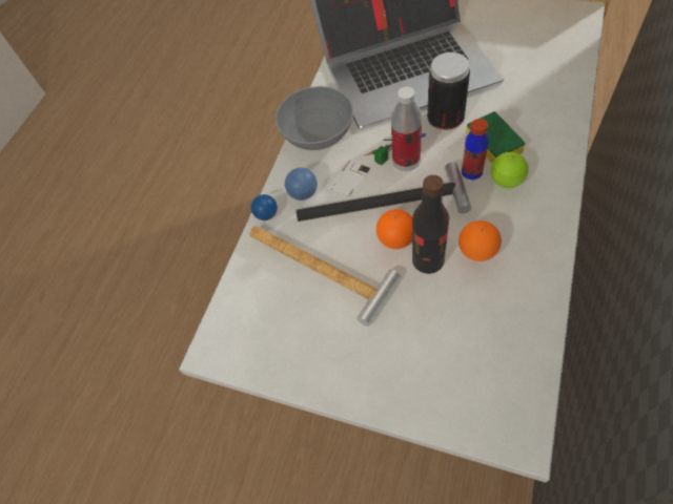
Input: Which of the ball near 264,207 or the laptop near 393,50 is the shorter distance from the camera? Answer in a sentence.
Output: The ball is closest.
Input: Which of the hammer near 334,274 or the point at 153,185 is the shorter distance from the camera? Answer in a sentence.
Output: The hammer near 334,274 is closest.
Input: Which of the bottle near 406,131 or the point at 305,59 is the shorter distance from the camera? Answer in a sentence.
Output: The bottle near 406,131 is closest.
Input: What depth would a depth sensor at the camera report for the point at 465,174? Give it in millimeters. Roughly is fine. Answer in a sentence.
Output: The depth is 1100 mm.
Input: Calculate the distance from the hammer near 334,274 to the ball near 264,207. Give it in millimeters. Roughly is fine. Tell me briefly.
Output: Looks like 201 mm.
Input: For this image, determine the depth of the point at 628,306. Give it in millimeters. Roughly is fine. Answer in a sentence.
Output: The point at 628,306 sits about 970 mm away.
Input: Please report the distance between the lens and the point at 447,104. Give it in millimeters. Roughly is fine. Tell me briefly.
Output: Maybe 1109 mm.
